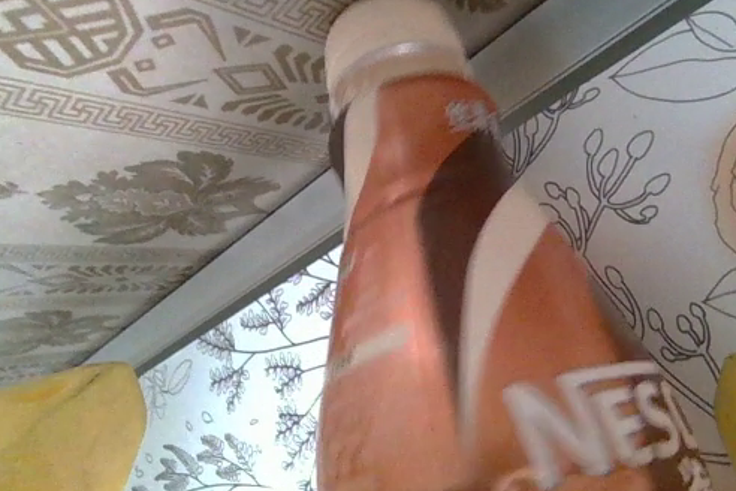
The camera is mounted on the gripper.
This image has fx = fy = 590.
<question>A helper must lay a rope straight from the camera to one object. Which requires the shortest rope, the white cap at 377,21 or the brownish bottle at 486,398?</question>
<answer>the brownish bottle</answer>
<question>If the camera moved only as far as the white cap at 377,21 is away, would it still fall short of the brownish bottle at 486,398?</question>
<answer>no</answer>
